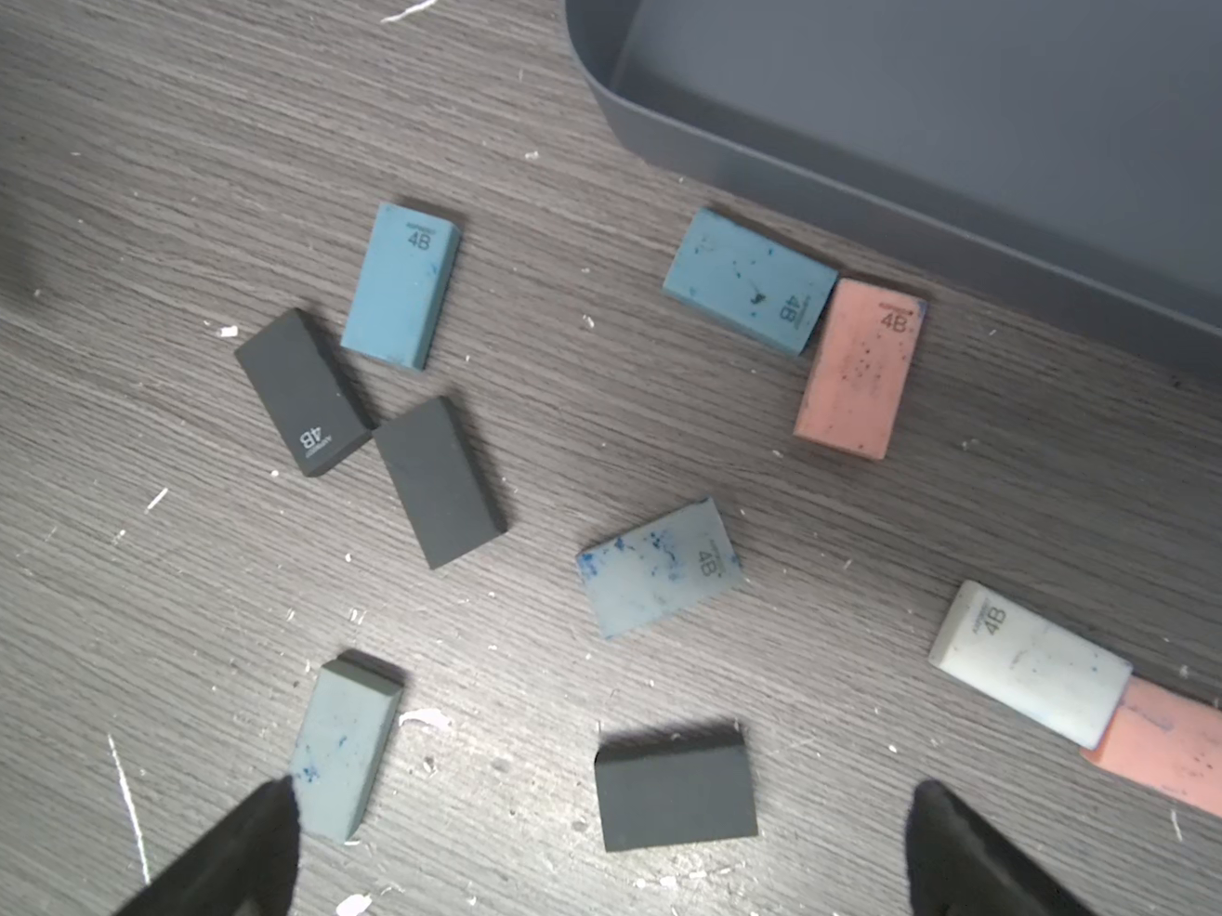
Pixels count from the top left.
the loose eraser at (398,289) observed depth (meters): 0.19
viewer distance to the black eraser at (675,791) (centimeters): 18
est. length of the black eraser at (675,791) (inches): 2
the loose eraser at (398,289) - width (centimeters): 3
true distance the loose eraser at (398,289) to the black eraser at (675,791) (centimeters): 16
